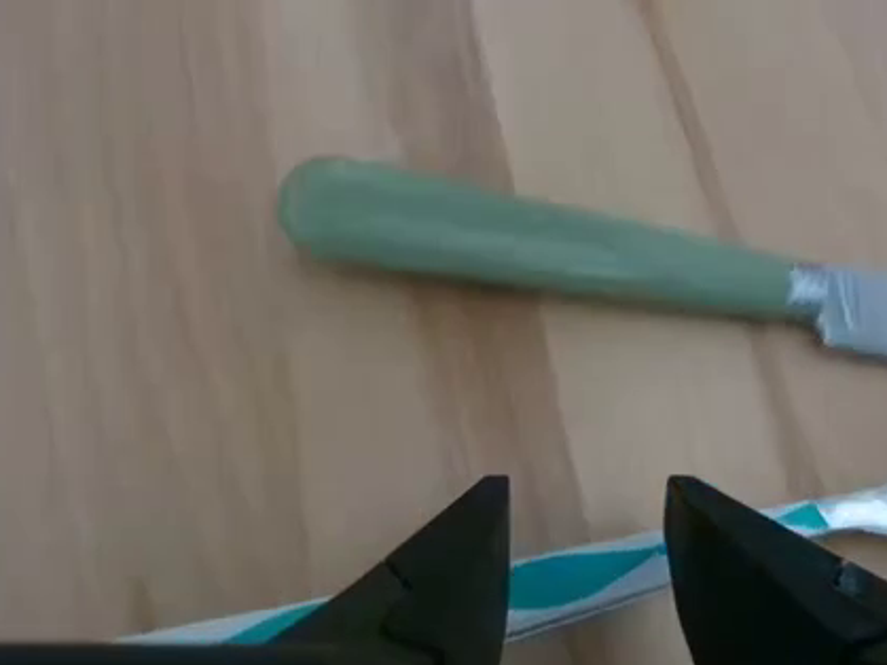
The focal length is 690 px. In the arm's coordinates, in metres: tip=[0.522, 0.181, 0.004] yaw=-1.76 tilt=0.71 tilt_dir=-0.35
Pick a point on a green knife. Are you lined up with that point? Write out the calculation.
Green knife: at (536, 242)
Going straight down, the gripper lands at: (583, 502)
Offset right in the image ≈ -0.009 m
Offset up in the image ≈ 0.039 m
Image right, in the arm's axes = (cos(yaw), sin(yaw)) = (cos(-1.76), sin(-1.76)) = (-0.188, -0.982)
Image up, in the arm's axes = (-sin(yaw), cos(yaw)) = (0.982, -0.188)
Move = offset right × image right + offset up × image up = -0.009 × (-0.188, -0.982) + 0.039 × (0.982, -0.188) = (0.040, 0.002) m
New position = tip + move = (0.522, 0.181) + (0.040, 0.002) = (0.562, 0.183) m
Distance to move = √(0.040² + 0.002²) = 0.040 m
Lined up (within 0.02 m)? 0.040 ≥ 0.02, so no
